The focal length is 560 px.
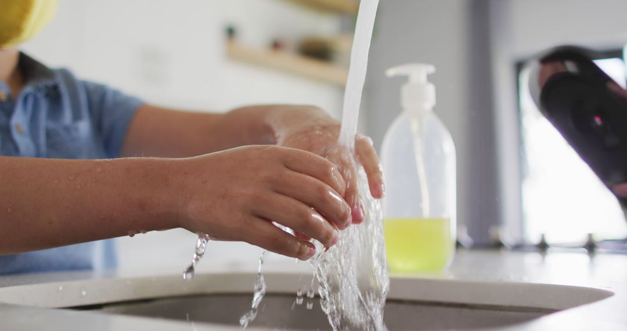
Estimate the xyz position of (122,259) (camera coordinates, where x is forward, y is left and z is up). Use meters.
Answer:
(1.84, 0.63, -0.31)

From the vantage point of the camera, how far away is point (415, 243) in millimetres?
732

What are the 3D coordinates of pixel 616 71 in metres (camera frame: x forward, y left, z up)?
(2.84, -1.54, 0.48)

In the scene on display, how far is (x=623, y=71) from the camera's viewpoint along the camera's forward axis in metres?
2.77

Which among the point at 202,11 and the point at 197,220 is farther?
the point at 202,11

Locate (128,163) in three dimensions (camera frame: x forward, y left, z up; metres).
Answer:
(0.45, 0.15, 0.00)

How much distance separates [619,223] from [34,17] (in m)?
2.90

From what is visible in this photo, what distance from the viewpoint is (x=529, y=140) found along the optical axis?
3197mm

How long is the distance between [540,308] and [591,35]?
2.79m

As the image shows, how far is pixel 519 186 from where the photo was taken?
3166 millimetres

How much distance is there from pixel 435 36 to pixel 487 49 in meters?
0.39

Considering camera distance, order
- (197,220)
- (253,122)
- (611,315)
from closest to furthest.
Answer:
(611,315)
(197,220)
(253,122)

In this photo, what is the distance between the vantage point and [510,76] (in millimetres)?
3191

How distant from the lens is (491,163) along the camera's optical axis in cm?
310

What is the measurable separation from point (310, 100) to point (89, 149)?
246cm

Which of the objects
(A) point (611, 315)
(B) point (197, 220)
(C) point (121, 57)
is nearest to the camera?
(A) point (611, 315)

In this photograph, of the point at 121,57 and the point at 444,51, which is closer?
the point at 121,57

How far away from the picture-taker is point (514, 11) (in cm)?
318

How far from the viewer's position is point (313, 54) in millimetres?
3354

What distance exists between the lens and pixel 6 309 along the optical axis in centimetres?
38

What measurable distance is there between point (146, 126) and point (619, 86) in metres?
0.75

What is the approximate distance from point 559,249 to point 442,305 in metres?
0.66
